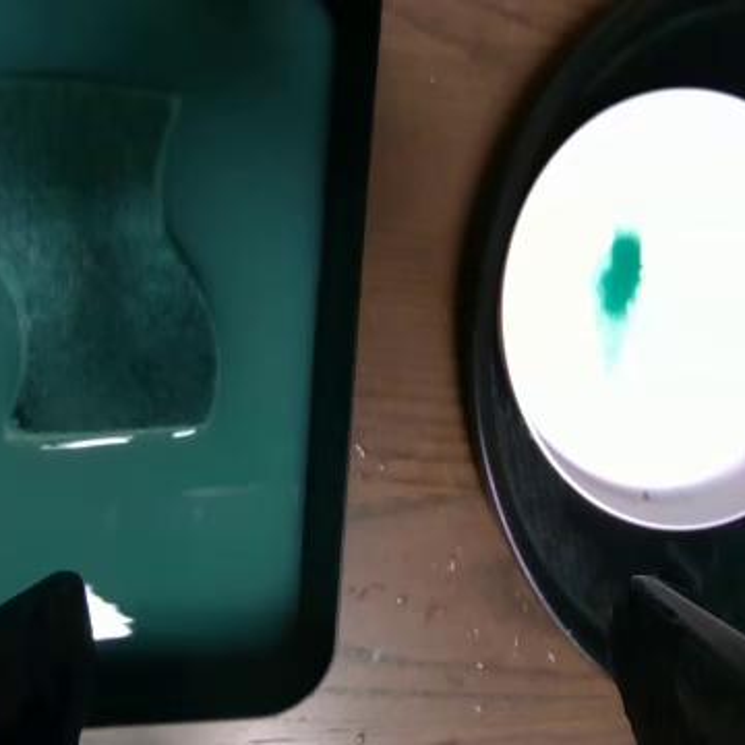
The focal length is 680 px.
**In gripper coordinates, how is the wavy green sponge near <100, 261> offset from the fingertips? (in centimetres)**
8.8 cm to the left, 0.4 cm up, 15.7 cm forward.

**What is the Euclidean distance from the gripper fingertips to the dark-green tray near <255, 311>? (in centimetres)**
17.2 cm.

